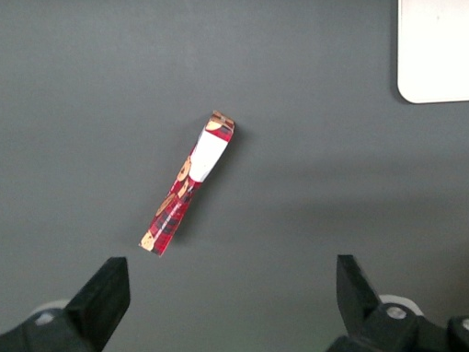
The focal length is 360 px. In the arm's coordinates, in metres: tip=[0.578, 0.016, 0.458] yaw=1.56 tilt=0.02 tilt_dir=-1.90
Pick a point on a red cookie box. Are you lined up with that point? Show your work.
Red cookie box: pixel (190, 182)
Where the gripper would land: (252, 131)
Gap right in the image ≈ -0.090 m
Gap up in the image ≈ -0.064 m
Image right, in the arm's axes = (cos(yaw), sin(yaw)) = (cos(1.56), sin(1.56)) = (0.011, 1.000)
Image up, in the arm's axes = (-sin(yaw), cos(yaw)) = (-1.000, 0.011)
Move = gap right × image right + gap up × image up = -0.090 × (0.011, 1.000) + (-0.064) × (-1.000, 0.011) = (0.063, -0.091) m
Goal = tip + move = (0.578, 0.016) + (0.063, -0.091) = (0.641, -0.075) m
Length of the move = √(0.063² + (-0.091)²) = 0.111 m
Lined up (within 0.02 m)? 0.111 ≥ 0.02, so no
